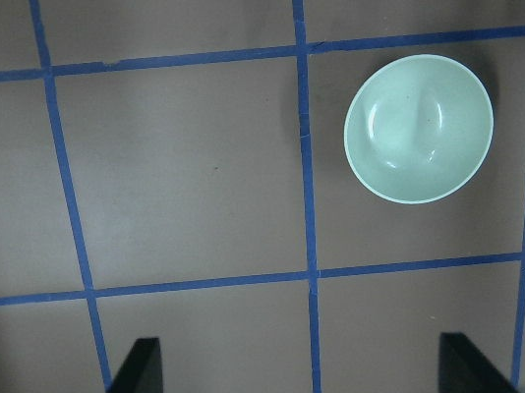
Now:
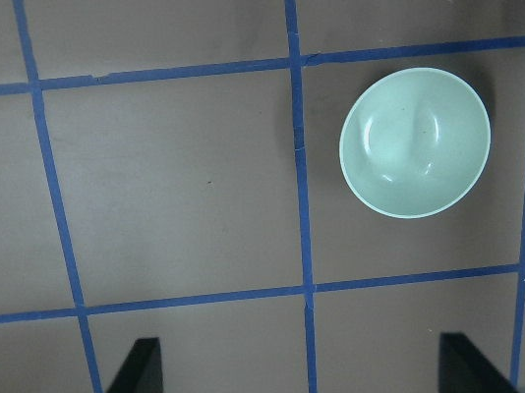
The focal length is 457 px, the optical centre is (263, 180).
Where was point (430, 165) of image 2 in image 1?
[433, 152]
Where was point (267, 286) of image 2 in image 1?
[272, 271]
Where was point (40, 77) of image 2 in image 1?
[53, 63]
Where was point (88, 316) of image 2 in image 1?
[97, 299]
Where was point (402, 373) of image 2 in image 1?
[405, 360]
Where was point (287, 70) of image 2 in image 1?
[294, 57]
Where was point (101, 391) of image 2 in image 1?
[109, 376]
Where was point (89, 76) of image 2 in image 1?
[100, 62]
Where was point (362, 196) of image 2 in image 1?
[366, 182]
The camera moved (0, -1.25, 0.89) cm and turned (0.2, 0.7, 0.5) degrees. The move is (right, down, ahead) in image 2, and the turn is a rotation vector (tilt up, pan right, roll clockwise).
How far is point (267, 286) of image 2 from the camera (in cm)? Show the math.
Match in image 1: (272, 271)
Lens distortion: small
With the camera's turn undone = (272, 271) rotated by (-0.2, -0.7, -0.5) degrees = (267, 273)
Disparity in y = 273 - 286 = -13 px
Pixels from centre = 273 - 180 = 93 px
Depth = (focal length * move down - pixels from centre * move ahead) / disparity = (457 * (-1.25) - 93 * 0.89) / (-13) = (-571.25 - 82.77) / (-13) = -654.02 / (-13) = 50.3 cm
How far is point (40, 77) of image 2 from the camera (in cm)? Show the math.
Match in image 1: (53, 63)
Lens distortion: small
With the camera's turn undone = (53, 63) rotated by (-0.2, -0.7, -0.5) degrees = (45, 66)
Disparity in y = 66 - 77 = -11 px
Pixels from centre = 66 - 180 = -114 px
Depth = (focal length * move down - pixels from centre * move ahead) / disparity = (457 * (-1.25) - (-114) * 0.89) / (-11) = (-571.25 - (-101.46)) / (-11) = -469.79 / (-11) = 42.7 cm
